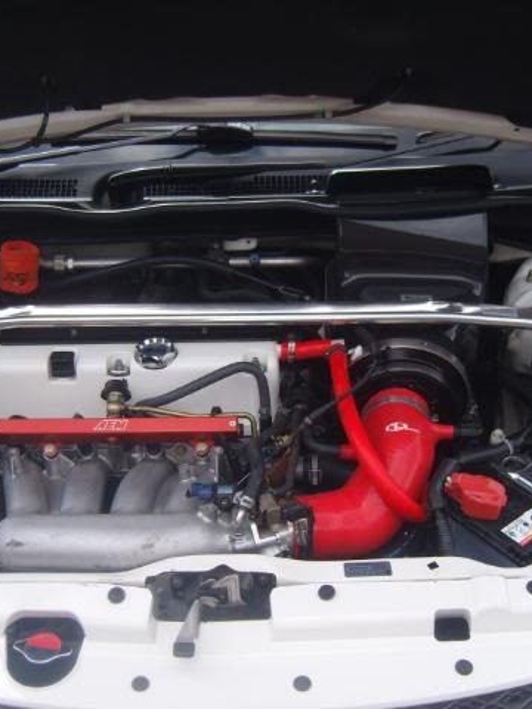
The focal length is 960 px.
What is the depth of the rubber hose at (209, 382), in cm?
129.8
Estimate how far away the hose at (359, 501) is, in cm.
132.8
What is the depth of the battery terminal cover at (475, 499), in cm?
123.2
